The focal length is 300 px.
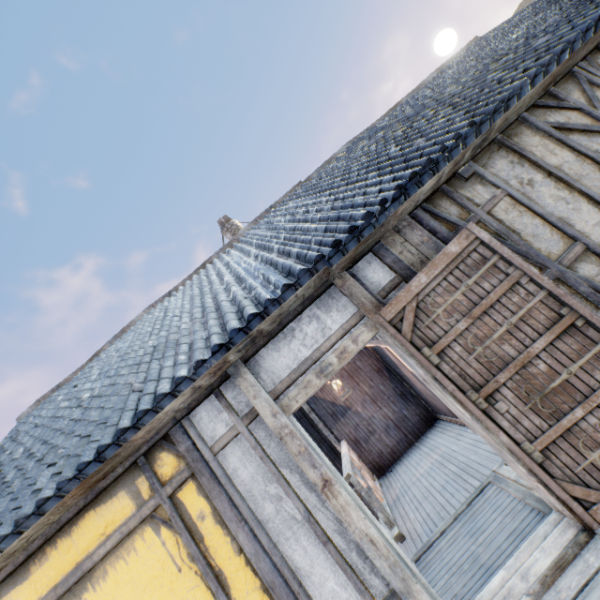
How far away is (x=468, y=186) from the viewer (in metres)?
3.25

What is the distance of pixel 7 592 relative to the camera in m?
2.66

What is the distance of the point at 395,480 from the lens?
627 centimetres

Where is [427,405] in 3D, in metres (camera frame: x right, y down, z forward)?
(3.11, 2.58, 7.35)

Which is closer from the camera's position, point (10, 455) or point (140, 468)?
point (140, 468)

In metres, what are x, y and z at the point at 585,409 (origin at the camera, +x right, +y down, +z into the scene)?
(2.16, 0.83, 2.27)

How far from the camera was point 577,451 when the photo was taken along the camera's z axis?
2258 mm

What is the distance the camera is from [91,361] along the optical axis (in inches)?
247

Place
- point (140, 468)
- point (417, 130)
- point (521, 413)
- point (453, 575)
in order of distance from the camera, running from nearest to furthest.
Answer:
point (521, 413) → point (140, 468) → point (453, 575) → point (417, 130)

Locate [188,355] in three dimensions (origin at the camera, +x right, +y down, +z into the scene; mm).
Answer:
(-1018, 511, 2750)

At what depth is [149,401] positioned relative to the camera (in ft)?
7.97

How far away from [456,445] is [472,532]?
7.21 feet

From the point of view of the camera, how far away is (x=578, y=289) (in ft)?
9.10

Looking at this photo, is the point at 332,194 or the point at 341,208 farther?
the point at 332,194

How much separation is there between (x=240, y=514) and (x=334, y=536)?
0.81 metres

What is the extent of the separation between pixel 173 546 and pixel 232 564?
54 cm

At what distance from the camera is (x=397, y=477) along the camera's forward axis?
6.28m

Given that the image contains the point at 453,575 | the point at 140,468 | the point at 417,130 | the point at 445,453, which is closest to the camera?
the point at 140,468

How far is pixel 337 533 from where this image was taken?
2480 mm

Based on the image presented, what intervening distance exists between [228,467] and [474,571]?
2602 mm

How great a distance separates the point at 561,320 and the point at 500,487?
8.05ft

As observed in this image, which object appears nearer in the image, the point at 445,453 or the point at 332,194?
the point at 332,194

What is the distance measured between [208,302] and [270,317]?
1.40 m
